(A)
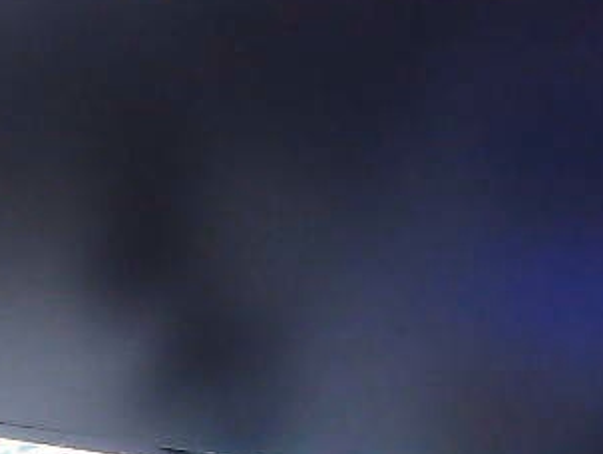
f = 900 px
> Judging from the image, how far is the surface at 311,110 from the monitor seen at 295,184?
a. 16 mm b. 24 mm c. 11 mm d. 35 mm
d. 35 mm
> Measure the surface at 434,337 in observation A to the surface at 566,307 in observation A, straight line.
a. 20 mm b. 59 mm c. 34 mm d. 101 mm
b. 59 mm
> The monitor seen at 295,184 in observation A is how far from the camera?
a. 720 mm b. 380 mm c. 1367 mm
b. 380 mm
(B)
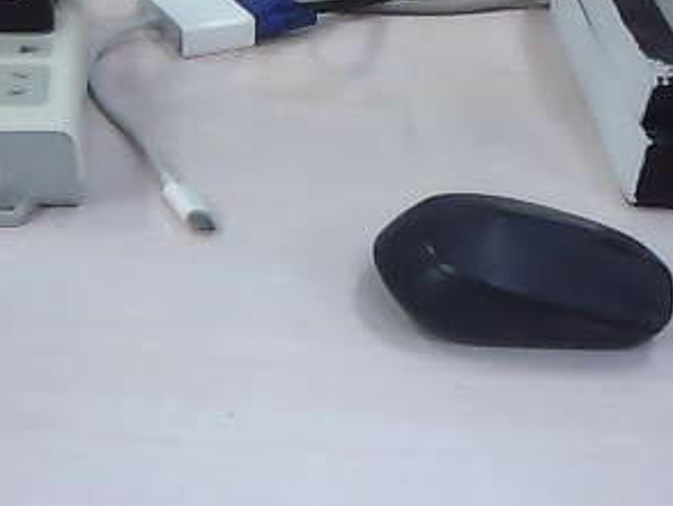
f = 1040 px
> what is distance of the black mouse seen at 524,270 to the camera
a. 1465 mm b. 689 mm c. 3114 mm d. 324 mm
d. 324 mm
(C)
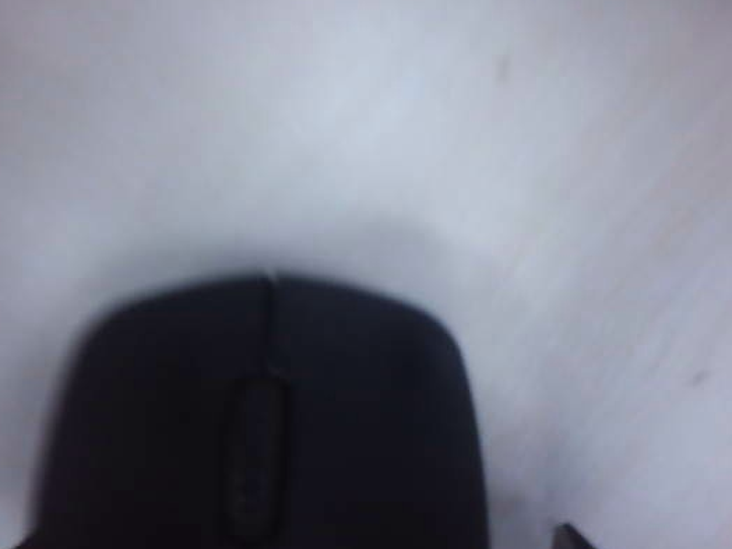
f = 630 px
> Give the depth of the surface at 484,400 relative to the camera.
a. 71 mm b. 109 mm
b. 109 mm
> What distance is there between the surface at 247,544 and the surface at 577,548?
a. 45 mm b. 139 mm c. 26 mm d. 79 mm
a. 45 mm
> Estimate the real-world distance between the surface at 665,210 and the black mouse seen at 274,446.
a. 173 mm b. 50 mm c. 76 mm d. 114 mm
c. 76 mm
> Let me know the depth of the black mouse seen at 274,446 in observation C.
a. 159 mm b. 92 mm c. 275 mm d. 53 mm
b. 92 mm
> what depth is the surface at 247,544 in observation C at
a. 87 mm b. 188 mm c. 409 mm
a. 87 mm
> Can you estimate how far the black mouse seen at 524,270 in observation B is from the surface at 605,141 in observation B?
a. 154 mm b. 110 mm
a. 154 mm
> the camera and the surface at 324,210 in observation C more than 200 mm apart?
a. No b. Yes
a. No
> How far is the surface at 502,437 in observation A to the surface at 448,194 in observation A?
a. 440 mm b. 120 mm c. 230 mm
b. 120 mm
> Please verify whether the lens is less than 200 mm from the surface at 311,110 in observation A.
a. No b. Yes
a. No
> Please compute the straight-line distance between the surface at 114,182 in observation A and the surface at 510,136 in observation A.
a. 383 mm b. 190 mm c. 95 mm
b. 190 mm
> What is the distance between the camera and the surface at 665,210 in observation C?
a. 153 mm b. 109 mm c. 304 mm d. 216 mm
b. 109 mm
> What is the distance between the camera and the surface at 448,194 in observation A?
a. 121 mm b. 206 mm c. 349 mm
c. 349 mm
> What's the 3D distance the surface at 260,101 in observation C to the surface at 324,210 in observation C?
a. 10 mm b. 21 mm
b. 21 mm
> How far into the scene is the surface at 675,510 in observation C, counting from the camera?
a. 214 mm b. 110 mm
b. 110 mm
